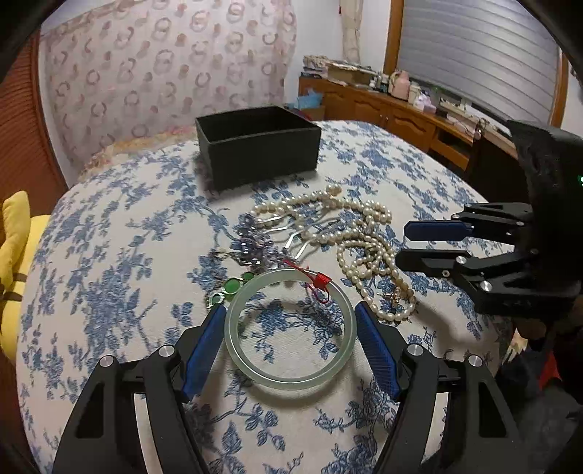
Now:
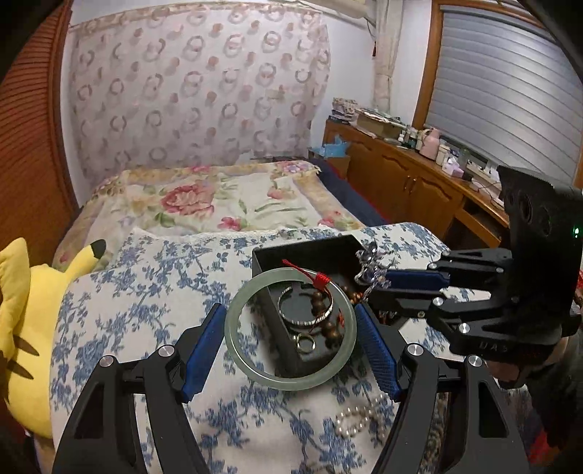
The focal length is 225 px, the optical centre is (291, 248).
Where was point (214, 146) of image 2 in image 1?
[192, 114]
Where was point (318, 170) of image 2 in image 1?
hidden
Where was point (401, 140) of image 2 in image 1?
[372, 86]
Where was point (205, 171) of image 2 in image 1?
[183, 132]
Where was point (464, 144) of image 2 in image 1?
[435, 84]
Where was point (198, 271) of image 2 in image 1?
[162, 155]
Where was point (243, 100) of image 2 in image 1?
[215, 68]
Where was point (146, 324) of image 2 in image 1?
[117, 188]
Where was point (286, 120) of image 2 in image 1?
[259, 81]
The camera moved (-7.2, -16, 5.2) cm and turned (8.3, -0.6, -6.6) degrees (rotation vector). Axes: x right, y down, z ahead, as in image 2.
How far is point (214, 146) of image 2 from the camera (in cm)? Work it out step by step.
Match in image 1: (192, 114)
Lens distortion: too large to triangulate
Depth by eye ≈ 175.0 cm
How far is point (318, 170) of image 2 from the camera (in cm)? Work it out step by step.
Match in image 1: hidden, so can't triangulate
Depth by eye ≈ 131.3 cm
